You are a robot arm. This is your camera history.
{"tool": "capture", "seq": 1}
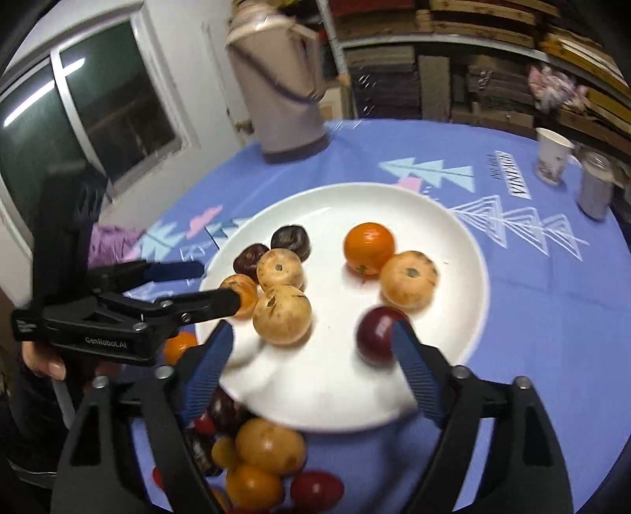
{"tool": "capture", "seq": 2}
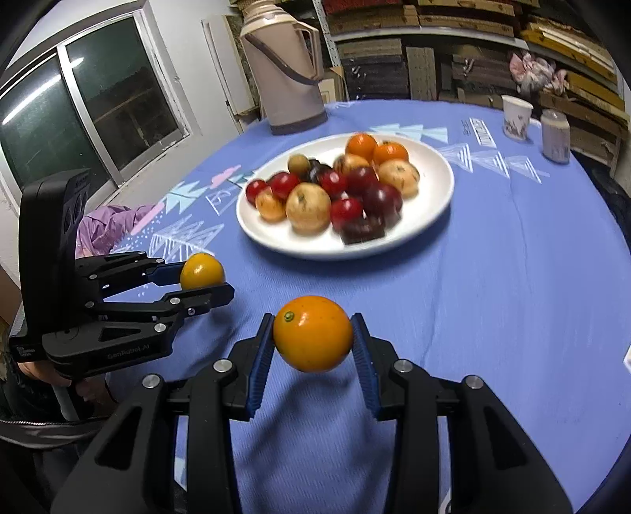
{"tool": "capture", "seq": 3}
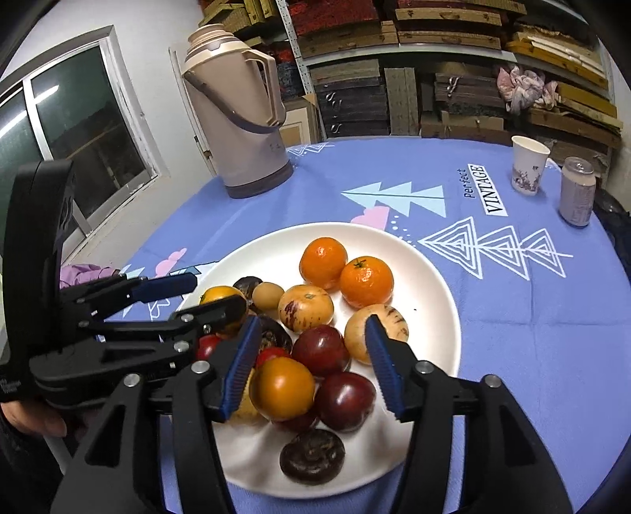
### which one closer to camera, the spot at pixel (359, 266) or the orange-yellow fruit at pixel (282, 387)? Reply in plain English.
Weighing the spot at pixel (359, 266) against the orange-yellow fruit at pixel (282, 387) for camera distance, the nearer is the orange-yellow fruit at pixel (282, 387).

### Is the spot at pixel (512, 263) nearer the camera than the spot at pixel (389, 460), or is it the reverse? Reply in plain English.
Of the spot at pixel (389, 460) and the spot at pixel (512, 263), the one nearer the lens is the spot at pixel (389, 460).

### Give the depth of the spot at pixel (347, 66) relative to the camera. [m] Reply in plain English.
In camera coordinates, the spot at pixel (347, 66) has a depth of 0.98 meters.

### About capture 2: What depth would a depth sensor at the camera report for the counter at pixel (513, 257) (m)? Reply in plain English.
The counter at pixel (513, 257) sits 0.17 meters from the camera.

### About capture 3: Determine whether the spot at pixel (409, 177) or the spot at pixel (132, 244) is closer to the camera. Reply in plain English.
Looking at the spot at pixel (409, 177) and the spot at pixel (132, 244), what sits nearer the lens is the spot at pixel (409, 177).

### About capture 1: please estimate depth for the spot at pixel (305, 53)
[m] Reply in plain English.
The spot at pixel (305, 53) has a depth from the camera of 0.36 meters.

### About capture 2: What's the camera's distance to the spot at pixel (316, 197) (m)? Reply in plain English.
The distance between the lens and the spot at pixel (316, 197) is 0.23 meters.

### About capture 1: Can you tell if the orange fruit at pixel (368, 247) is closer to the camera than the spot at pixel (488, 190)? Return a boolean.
true

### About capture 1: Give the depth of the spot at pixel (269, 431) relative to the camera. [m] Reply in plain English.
The camera sees the spot at pixel (269, 431) at a depth of 0.11 meters.

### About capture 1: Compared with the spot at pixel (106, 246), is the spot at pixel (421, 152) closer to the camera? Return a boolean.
true

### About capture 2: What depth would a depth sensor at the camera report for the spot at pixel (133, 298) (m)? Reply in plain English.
The photo places the spot at pixel (133, 298) at a depth of 0.27 meters.

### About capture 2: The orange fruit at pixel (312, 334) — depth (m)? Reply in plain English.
Measured from the camera, the orange fruit at pixel (312, 334) is 0.10 meters away.

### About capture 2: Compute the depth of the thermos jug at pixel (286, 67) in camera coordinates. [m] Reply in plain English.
The photo places the thermos jug at pixel (286, 67) at a depth of 0.41 meters.

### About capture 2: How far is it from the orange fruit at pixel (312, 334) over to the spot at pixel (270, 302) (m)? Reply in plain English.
The distance of the orange fruit at pixel (312, 334) from the spot at pixel (270, 302) is about 0.12 meters.

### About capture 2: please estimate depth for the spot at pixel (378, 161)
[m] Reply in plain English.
The z-distance from the camera to the spot at pixel (378, 161) is 0.28 meters.

